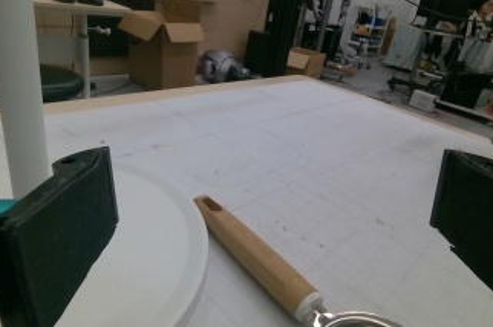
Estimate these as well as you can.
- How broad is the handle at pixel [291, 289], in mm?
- around 20 millimetres
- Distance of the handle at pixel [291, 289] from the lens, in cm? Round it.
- around 19 centimetres
